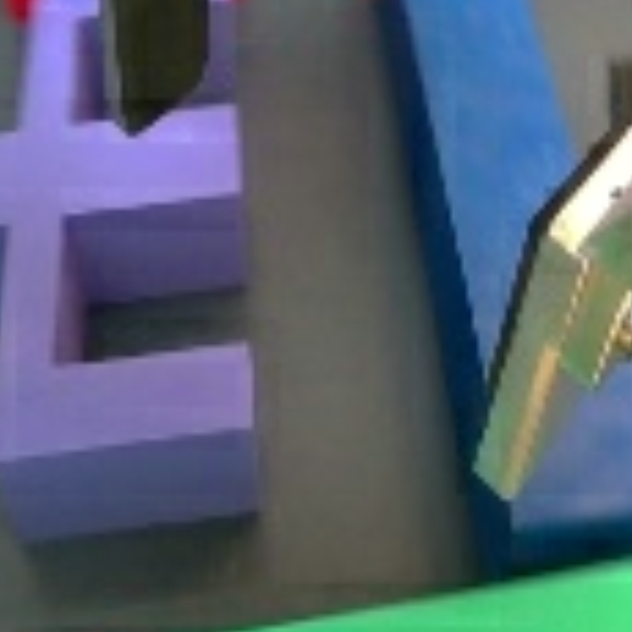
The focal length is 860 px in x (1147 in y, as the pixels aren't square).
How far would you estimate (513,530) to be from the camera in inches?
7.41

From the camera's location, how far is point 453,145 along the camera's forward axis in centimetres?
24.7

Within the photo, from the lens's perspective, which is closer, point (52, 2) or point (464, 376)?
point (464, 376)

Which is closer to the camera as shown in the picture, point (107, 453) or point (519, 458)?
point (519, 458)

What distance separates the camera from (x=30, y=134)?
264 millimetres

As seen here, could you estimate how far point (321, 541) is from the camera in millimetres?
226

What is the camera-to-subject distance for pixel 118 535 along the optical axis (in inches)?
8.97

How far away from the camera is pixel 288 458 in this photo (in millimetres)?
240

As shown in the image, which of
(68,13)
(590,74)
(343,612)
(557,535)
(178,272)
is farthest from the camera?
(590,74)

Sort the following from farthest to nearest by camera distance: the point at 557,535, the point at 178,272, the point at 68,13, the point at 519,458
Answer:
the point at 68,13 → the point at 178,272 → the point at 557,535 → the point at 519,458

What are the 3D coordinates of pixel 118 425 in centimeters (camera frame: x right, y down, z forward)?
(-4.9, 2.0, 20.9)

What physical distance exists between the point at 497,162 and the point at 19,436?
13.9 cm

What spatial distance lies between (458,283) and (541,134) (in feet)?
0.147

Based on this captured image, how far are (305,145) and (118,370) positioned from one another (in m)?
0.112

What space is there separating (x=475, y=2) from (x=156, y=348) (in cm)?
12.9

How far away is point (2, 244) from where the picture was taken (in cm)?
25.0

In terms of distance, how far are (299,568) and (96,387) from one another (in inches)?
2.49

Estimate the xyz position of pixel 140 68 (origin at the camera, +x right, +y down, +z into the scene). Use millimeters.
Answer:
(-32, -33, 155)

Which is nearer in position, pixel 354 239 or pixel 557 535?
pixel 557 535

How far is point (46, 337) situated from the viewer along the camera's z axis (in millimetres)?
223

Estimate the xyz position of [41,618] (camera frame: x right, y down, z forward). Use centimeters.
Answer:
(-7.1, 5.9, 21.6)

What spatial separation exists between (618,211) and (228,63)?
0.218 meters

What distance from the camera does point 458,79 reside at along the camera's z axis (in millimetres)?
261
